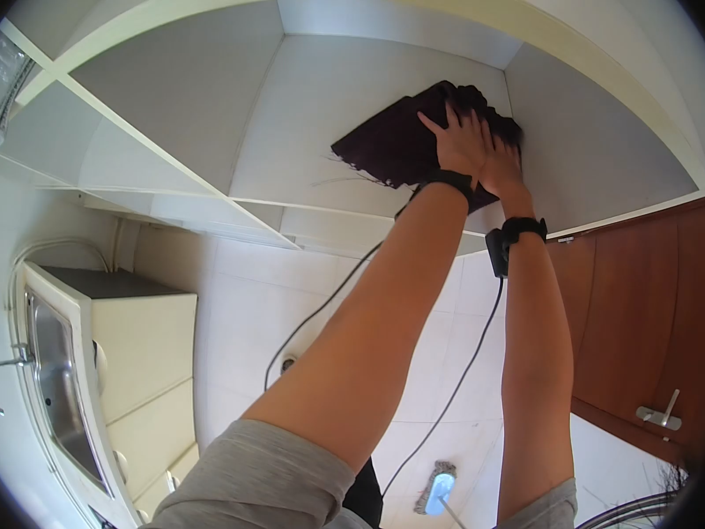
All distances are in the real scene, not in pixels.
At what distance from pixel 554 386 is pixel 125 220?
1531mm

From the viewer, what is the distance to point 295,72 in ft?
1.26

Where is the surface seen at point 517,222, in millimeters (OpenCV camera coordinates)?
(206, -49, 290)

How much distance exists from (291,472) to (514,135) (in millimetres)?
539

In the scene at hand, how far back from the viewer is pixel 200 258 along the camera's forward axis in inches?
43.20

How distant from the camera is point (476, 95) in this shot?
14.85 inches

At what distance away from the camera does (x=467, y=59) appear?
0.39 meters

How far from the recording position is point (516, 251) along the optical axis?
0.29 meters

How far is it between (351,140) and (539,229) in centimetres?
29.7

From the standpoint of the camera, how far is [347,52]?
0.38 m

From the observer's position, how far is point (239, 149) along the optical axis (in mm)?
388

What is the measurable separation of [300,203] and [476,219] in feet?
0.89

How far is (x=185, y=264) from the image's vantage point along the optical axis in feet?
3.59

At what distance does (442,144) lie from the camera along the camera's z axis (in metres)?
0.35

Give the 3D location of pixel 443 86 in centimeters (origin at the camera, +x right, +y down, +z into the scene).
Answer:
(15.8, -30.2, 37.4)

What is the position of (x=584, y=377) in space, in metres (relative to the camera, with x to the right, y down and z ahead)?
(0.928, 0.470, 0.715)

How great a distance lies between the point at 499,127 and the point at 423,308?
0.39m
